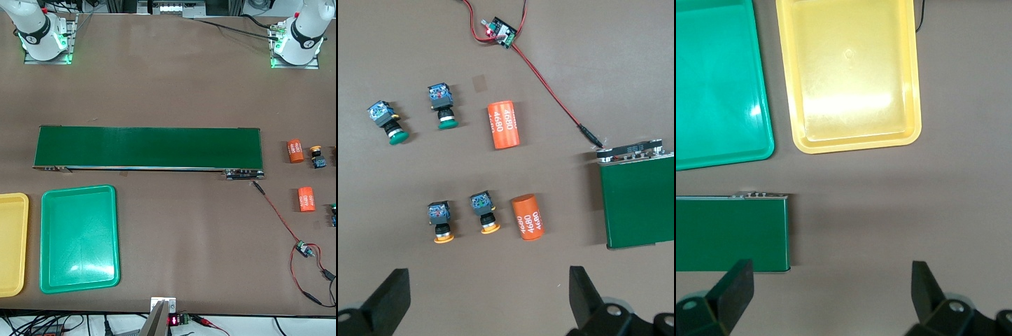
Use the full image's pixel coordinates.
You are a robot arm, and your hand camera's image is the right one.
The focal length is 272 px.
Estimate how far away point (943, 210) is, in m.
0.600
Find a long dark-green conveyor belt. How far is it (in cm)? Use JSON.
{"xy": [704, 235], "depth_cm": 53.5}
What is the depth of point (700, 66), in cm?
55.7
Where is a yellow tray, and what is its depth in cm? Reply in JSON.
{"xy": [851, 78], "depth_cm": 56.2}
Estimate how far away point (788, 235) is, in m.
0.553
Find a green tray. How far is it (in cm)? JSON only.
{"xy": [697, 84], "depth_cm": 56.2}
